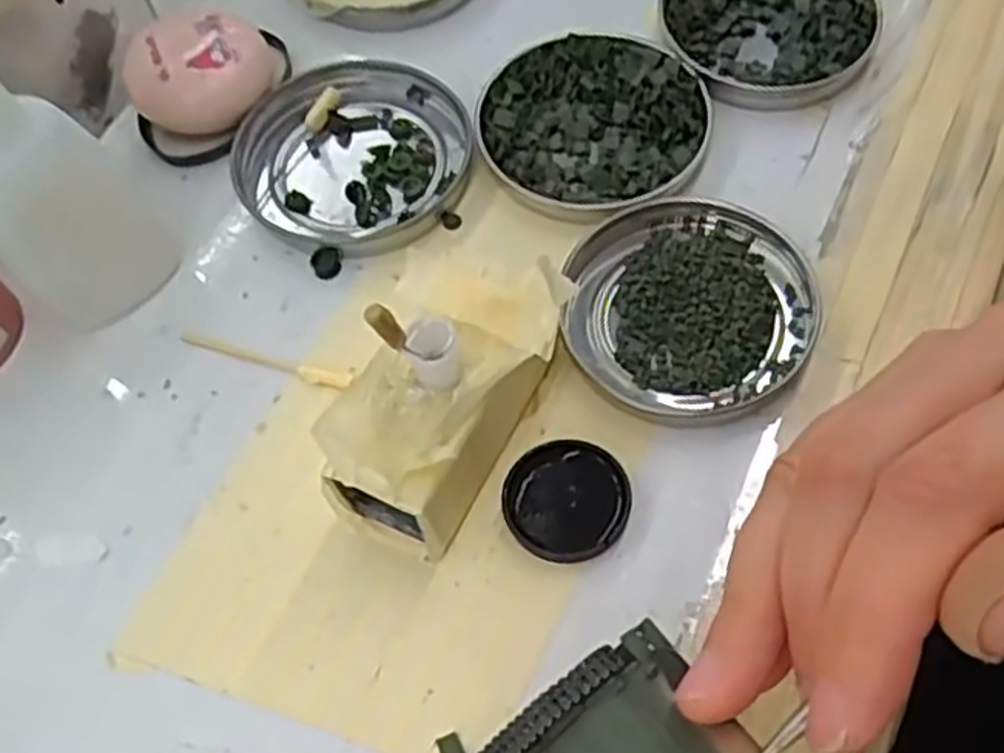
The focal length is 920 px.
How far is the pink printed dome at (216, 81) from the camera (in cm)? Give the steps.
Edges: (122, 73), (290, 73)
Physical span ~ 5.8 cm
Span in the image = 290 - 122 = 168 px
Depth = focal length * physical span / span in the image = 920 * 5.8 / 168 = 31.8 cm
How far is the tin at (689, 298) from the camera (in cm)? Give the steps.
Edges: (561, 314), (821, 314)
Physical span ~ 8.2 cm
Span in the image = 821 - 561 = 260 px
Depth = focal length * physical span / span in the image = 920 * 8.2 / 260 = 29.0 cm
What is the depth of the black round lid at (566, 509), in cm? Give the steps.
Edges: (501, 502), (632, 502)
Physical span ~ 3.8 cm
Span in the image = 632 - 501 = 131 px
Depth = focal length * physical span / span in the image = 920 * 3.8 / 131 = 26.7 cm
